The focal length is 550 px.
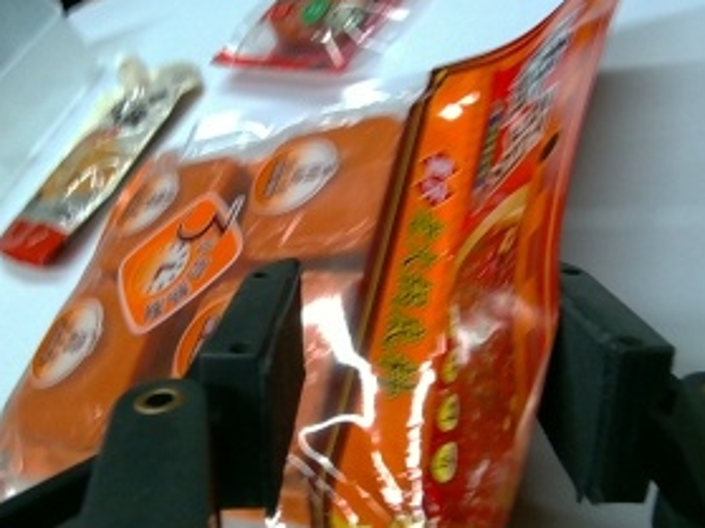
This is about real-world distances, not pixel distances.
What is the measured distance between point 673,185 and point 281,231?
4.68 inches

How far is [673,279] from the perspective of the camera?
0.437ft

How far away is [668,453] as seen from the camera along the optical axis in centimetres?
6.6

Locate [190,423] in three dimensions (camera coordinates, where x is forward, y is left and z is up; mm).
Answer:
(65, 19, -19)

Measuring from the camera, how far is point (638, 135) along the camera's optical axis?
0.535 feet

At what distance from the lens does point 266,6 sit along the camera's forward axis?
31.8cm

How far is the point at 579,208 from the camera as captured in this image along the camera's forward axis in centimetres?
15.8

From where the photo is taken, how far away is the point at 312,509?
129mm

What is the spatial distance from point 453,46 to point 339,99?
2.26 inches

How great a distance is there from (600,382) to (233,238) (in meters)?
0.147

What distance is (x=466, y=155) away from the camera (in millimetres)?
167

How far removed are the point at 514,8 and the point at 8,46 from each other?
45.8 cm

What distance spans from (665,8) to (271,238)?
16.0 cm

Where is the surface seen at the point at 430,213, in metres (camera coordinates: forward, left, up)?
(0.162, -0.023, 0.015)

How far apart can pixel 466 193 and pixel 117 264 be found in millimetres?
143

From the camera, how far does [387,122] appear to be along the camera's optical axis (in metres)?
0.195

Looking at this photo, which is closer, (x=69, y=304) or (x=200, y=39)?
(x=69, y=304)

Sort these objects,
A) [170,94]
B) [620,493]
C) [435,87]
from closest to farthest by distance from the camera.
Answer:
[620,493], [435,87], [170,94]

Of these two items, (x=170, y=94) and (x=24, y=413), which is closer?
(x=24, y=413)

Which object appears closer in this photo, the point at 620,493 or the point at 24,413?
the point at 620,493

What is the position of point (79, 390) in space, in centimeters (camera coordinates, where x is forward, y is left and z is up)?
(19.1, 9.4, -4.3)

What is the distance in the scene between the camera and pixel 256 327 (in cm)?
8.1

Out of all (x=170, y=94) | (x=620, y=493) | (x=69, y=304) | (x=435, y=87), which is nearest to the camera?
(x=620, y=493)
